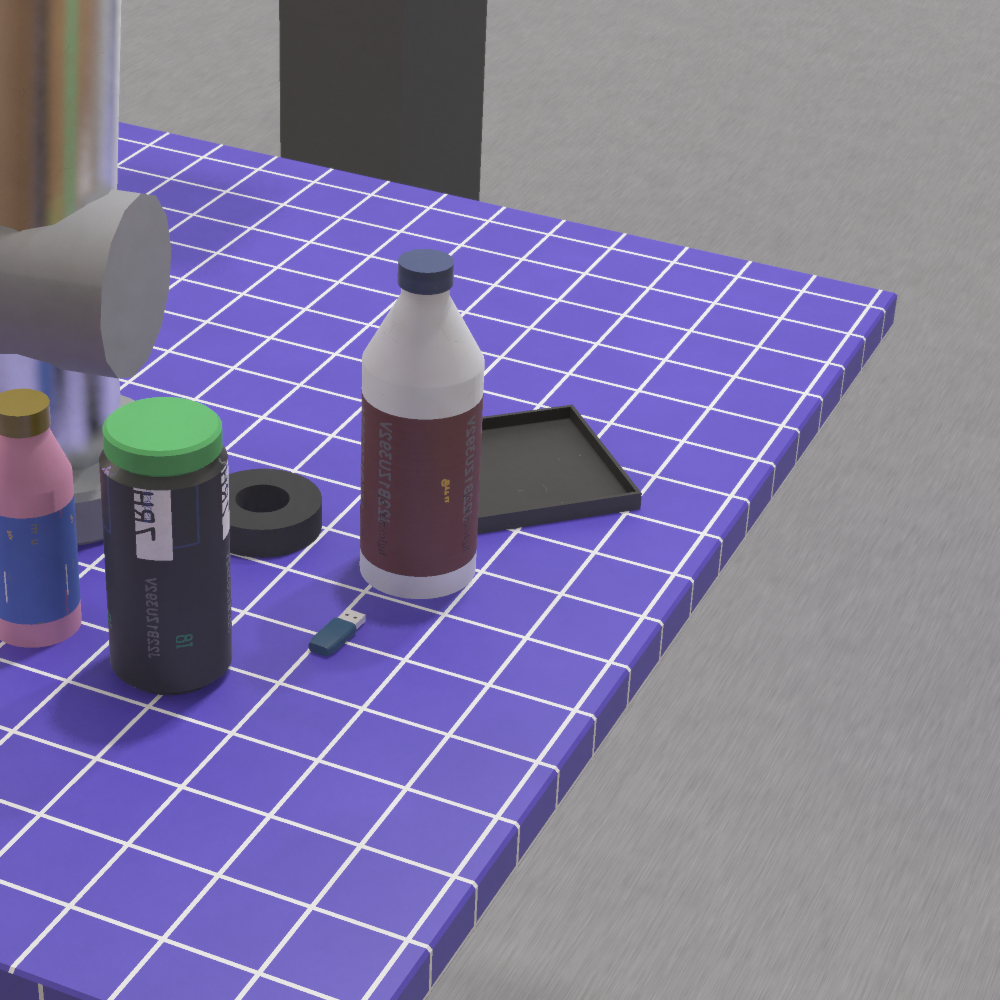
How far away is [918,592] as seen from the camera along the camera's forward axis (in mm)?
3033

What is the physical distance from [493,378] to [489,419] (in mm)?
76

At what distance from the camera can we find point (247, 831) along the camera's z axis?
111.8 cm

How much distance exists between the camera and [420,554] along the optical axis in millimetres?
1284

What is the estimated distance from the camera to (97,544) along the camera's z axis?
4.379 ft

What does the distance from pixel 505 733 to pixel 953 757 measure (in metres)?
1.633

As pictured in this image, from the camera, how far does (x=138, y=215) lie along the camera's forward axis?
4.215 feet

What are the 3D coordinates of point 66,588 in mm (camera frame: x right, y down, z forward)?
(-233, 48, 1236)

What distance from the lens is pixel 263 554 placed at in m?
1.329

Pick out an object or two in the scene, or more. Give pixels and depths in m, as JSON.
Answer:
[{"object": "jar", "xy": [166, 545], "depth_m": 1.157}, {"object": "bottle", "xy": [35, 527], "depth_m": 1.205}]

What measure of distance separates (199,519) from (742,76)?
366.2 centimetres

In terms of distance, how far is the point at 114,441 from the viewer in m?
1.141

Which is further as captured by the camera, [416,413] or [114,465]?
[416,413]

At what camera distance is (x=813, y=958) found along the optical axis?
241.6 cm

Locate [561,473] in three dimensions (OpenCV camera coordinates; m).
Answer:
(0.038, -0.016, 1.421)

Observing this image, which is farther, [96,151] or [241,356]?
[241,356]

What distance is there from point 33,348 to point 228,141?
9.970ft

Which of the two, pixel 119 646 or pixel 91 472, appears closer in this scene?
pixel 119 646
